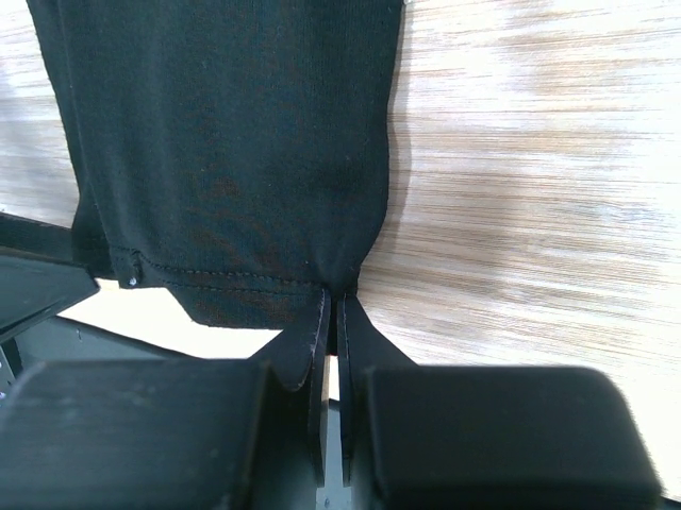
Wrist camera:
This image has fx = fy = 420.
### Can you tell how far the spot at (400,463) is from the camera? I need it in centimeters. Format: JSON
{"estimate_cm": 3.5}

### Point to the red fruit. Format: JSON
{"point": null}

### How far off is the black fabric at (234,149) from the spot at (552,147)? I need it in centimeters. Format: JSON
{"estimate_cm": 10.3}

### From where this photo was taken, how far away is the spot at (16,247)? I need it in centimeters. Format: JSON
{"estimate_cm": 19.3}

